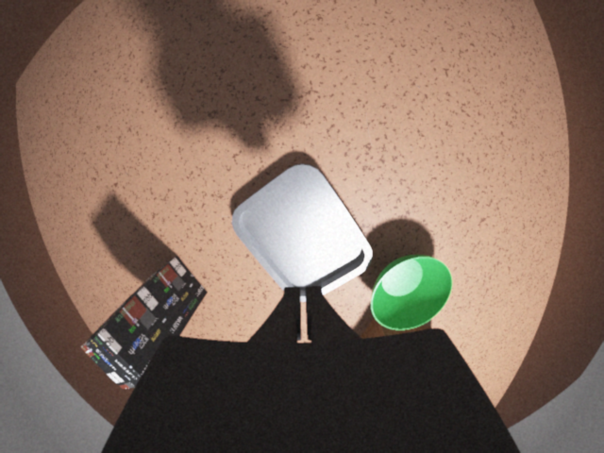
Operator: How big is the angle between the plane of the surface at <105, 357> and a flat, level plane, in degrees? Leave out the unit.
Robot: 0
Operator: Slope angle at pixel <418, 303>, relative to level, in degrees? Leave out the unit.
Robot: 59
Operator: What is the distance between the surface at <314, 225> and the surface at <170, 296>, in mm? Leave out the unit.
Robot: 175
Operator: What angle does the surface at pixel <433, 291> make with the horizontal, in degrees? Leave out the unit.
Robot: 61
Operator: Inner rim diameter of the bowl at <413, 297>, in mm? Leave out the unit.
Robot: 91
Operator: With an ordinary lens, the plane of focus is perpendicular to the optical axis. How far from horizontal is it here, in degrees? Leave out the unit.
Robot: 19
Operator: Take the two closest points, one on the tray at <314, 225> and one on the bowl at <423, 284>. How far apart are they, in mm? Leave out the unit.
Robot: 15
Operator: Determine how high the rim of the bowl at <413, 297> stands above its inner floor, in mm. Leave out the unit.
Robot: 39
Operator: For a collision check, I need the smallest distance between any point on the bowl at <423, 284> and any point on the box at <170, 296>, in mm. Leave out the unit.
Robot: 196
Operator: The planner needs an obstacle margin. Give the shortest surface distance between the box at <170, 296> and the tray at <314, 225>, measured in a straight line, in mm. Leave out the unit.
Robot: 96
